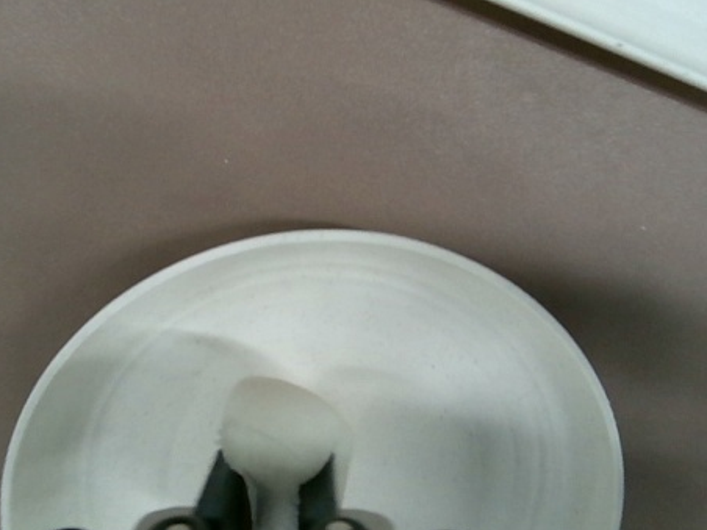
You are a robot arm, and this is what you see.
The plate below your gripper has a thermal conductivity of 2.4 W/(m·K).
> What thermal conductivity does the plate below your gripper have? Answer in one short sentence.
The plate's thermal conductivity is 2.4 W/(m·K).
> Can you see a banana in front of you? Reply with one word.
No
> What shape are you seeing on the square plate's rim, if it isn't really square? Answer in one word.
Round
> Could you tell me how far apart the spot @ <279, 430> and the point at <674, 368> really are? I need it in inches.
About 5.7 inches.
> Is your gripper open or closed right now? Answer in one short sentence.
My gripper is closed on a pale object.
